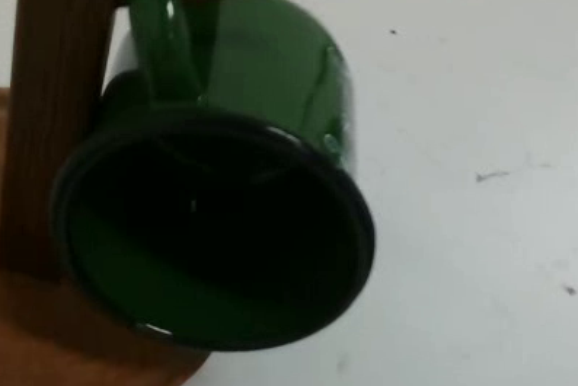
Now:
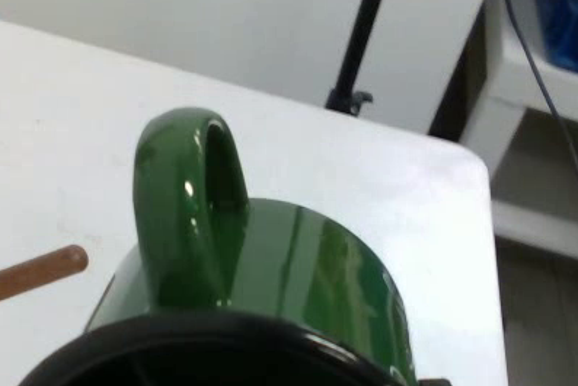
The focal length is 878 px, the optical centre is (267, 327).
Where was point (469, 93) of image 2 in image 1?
out of view
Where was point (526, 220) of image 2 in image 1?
out of view
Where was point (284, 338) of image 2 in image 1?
moved
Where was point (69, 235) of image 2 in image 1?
hidden
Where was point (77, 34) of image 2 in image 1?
out of view
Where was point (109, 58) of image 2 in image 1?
out of view
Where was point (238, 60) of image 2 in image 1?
out of view
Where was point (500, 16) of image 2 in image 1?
out of view
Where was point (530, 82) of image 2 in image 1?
out of view
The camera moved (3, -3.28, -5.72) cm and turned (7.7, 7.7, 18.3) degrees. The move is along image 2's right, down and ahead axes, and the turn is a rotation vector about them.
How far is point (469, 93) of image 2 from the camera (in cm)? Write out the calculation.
Match in image 1: out of view, so can't triangulate
Depth: about 146.6 cm
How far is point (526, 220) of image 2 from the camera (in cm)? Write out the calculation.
Match in image 1: out of view, so can't triangulate
Depth: about 134.4 cm
